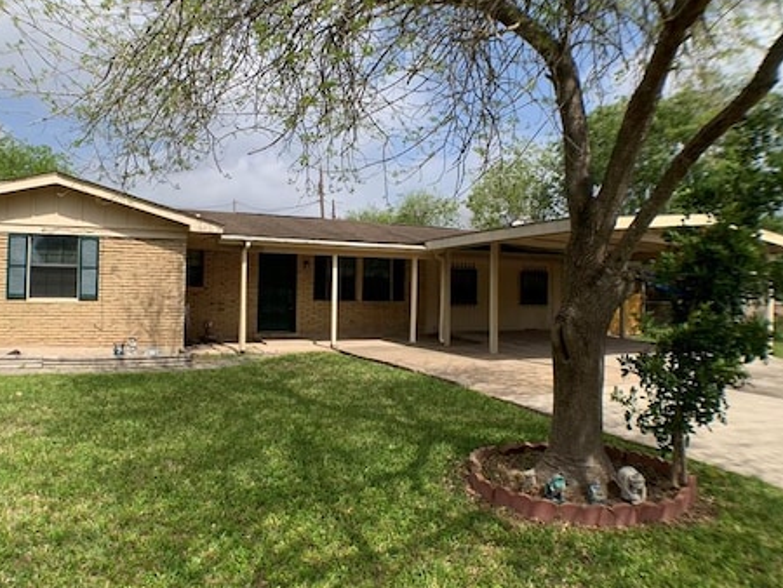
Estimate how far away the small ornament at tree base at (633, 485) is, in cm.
418.0
